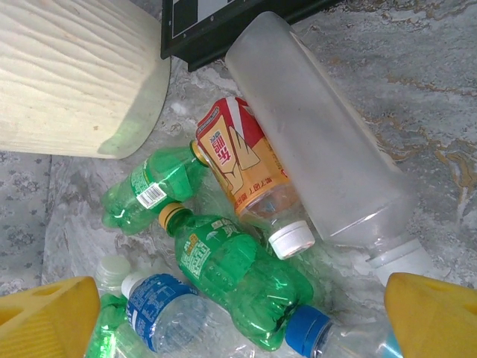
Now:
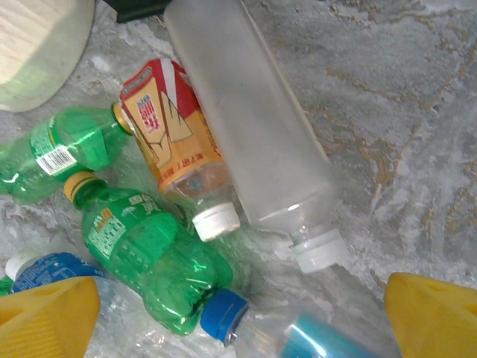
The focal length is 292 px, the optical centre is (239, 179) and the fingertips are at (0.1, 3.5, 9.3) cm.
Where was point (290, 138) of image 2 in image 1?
[352, 153]
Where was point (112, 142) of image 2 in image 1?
[193, 174]
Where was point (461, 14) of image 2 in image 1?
out of view
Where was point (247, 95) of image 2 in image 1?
[305, 117]
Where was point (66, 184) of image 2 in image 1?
[160, 215]
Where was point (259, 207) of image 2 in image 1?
[329, 223]
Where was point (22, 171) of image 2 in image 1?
[127, 207]
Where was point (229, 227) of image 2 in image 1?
[304, 244]
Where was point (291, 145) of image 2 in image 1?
[354, 159]
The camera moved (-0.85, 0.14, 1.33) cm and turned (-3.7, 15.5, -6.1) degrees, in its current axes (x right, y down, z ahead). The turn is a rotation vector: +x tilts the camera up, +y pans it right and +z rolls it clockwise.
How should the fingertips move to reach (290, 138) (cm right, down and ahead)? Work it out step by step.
Match in image 1: (352, 153)
Lens distortion: small
With the camera's turn undone = (352, 153) rotated by (3.7, -15.5, 6.1) degrees = (271, 144)
Disparity in x = 271 - 290 = -19 px
Pixels from centre = 271 - 239 = 32 px
Depth = (focal length * move right - pixels from centre * move ahead) / disparity = (292 * (-0.85) - 32 * 1.33) / (-19) = (-248.2 - 42.56) / (-19) = -290.76 / (-19) = 15.3 cm
Right of the camera = (x - centre x) * depth / focal length = (290 - 239) * 15.3 / 292 = 2.7 cm
Down from the camera = (y - centre y) * depth / focal length = (138 - 179) * 15.3 / 292 = -2.1 cm
Offset = (right, down, depth) - fingertips = (2.7, -2.1, 15.3) - (0.1, 3.5, 9.3) = (2.6, -5.6, 6.0) cm
Is that point where the fingertips would close? no
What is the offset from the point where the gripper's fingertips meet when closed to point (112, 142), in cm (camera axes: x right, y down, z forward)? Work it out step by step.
Match in image 1: (193, 174)
Lens distortion: small
With the camera's turn undone = (193, 174) rotated by (3.7, -15.5, 6.1) degrees = (108, 144)
Disparity in x = 108 - 112 = -4 px, too small to triangulate
Estimated depth: about 26.1 cm
Right of the camera: about -11.5 cm
Down from the camera: about -3.4 cm
Offset = (right, down, depth) - fingertips = (-11.5, -3.4, 26.1) - (0.1, 3.5, 9.3) = (-11.6, -6.9, 16.8) cm
Is that point where the fingertips would close? no
